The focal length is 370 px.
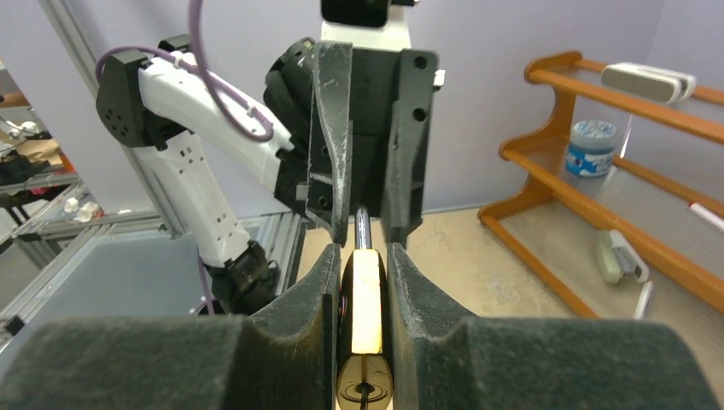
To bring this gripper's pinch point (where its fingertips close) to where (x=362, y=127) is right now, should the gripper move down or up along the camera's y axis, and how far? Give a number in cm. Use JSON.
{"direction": "up", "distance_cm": 6.5}

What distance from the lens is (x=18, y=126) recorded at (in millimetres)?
1239

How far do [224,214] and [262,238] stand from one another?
1.006 feet

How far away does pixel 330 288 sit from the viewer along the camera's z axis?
97 millimetres

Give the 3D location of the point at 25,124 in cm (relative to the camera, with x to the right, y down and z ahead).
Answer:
(-115.1, -29.0, 122.8)

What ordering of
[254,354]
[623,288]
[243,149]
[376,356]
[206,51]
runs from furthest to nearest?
[206,51] > [623,288] > [243,149] > [376,356] > [254,354]

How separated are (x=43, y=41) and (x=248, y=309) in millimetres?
720

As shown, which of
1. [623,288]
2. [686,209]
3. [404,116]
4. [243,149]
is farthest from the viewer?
[623,288]

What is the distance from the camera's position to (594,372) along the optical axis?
0.031 metres

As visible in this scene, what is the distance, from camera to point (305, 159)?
33.7 centimetres

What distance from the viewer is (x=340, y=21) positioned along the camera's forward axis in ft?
0.742

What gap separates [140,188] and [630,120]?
1.143 metres

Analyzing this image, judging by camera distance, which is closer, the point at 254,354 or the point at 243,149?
the point at 254,354

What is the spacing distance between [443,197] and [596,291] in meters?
0.376

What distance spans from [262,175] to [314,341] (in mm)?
328

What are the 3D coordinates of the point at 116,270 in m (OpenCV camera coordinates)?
(-0.558, 0.131, 0.812)

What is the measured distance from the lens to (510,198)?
2.469 ft

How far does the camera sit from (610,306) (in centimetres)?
55.8

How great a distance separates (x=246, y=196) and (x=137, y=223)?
1.123ft

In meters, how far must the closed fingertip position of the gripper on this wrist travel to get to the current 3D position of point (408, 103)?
0.092

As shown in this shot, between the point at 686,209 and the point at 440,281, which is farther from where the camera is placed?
the point at 440,281

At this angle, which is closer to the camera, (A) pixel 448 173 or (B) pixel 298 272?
(B) pixel 298 272

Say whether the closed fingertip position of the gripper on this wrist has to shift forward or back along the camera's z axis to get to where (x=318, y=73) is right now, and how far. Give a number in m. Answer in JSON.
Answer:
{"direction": "forward", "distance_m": 0.053}

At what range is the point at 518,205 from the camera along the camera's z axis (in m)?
0.762

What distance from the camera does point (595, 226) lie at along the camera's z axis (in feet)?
2.290

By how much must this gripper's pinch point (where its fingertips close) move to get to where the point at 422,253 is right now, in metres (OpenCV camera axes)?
(0.105, 0.067, 0.573)

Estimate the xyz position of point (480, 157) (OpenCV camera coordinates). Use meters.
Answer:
(0.243, -0.117, 0.811)
